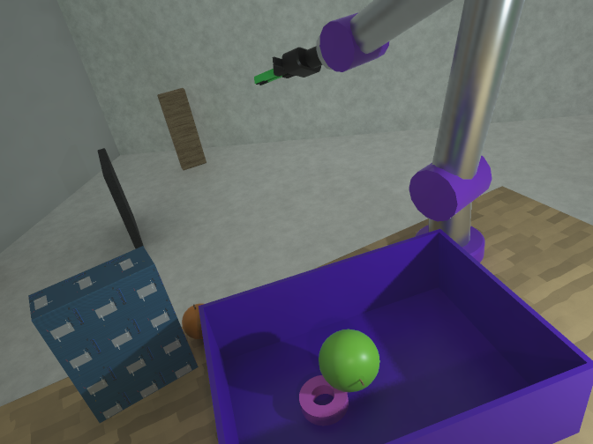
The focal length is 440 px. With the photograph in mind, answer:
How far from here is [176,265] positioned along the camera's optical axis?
2.263 meters

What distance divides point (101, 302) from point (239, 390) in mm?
236

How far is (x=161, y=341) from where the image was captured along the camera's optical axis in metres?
0.649

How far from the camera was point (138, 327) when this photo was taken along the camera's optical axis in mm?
619

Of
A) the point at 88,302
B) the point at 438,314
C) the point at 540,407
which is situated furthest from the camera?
the point at 438,314

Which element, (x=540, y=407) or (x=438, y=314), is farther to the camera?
(x=438, y=314)

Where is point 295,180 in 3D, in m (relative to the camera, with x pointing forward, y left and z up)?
(2.873, 0.009, 0.274)

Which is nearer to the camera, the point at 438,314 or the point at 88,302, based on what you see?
the point at 88,302

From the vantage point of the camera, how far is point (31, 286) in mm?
2321

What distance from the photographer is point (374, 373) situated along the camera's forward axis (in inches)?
22.51

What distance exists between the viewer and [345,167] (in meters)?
2.905

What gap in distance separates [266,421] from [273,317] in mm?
153

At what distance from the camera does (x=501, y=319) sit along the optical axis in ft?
1.973

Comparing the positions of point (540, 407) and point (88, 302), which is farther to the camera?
point (88, 302)

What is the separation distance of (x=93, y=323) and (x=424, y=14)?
0.660 m

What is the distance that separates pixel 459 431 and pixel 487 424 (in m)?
0.034

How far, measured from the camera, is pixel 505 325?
1.960 ft

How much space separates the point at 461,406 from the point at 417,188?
353 millimetres

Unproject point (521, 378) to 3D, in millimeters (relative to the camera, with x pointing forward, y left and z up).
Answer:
(592, -303, -211)

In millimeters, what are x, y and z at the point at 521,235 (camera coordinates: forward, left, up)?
(853, -437, -27)

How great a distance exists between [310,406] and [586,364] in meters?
0.328

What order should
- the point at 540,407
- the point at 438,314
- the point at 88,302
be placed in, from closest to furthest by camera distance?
the point at 540,407
the point at 88,302
the point at 438,314

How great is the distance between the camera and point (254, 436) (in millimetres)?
585
